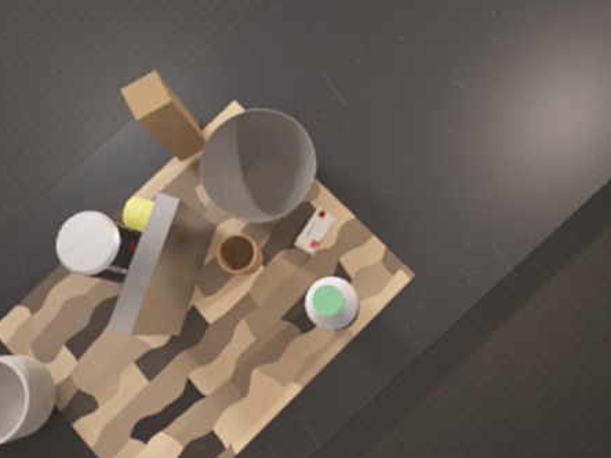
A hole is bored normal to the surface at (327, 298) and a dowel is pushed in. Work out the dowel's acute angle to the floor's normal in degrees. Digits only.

0

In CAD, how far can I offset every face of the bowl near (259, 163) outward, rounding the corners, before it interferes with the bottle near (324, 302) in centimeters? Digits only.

9.6

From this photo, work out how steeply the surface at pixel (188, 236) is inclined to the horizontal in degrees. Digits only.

90

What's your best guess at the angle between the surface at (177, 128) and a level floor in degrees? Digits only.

90

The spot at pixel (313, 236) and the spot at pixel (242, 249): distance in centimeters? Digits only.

10.0

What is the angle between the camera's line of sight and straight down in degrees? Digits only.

15

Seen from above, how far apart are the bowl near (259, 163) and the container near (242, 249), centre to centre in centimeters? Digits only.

10.7

